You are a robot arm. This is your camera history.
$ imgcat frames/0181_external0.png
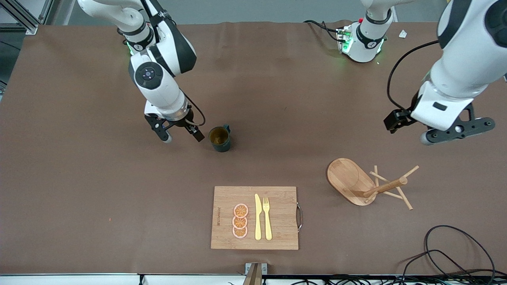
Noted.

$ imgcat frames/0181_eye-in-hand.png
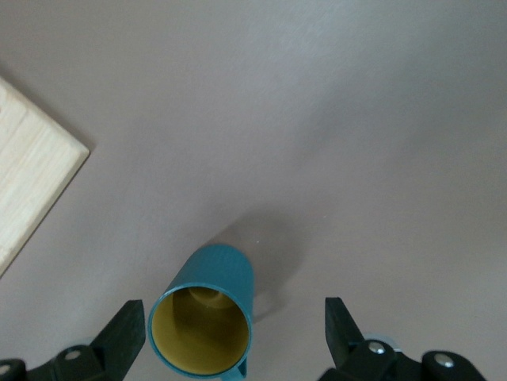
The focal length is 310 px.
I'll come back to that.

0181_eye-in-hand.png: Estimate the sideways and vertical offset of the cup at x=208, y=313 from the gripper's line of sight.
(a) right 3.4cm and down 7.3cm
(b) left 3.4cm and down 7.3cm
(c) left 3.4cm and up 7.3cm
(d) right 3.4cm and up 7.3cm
b
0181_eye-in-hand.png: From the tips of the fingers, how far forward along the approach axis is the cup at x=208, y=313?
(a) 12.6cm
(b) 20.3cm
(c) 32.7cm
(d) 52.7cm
a
